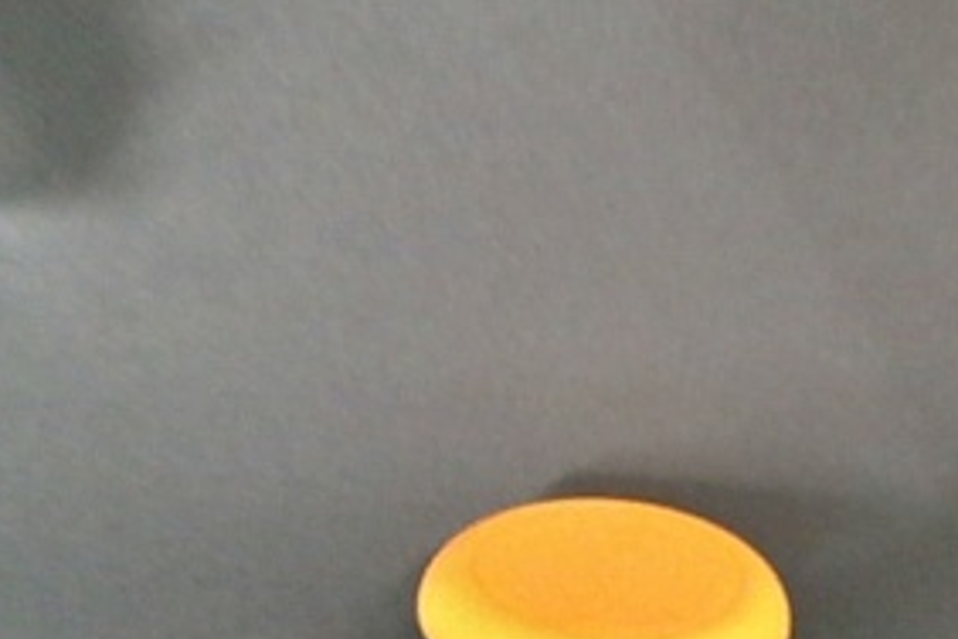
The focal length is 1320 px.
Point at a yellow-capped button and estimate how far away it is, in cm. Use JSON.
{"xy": [602, 616], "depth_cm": 13.8}
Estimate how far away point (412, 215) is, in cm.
15.1
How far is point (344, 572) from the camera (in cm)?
16.3
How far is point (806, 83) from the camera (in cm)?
14.9
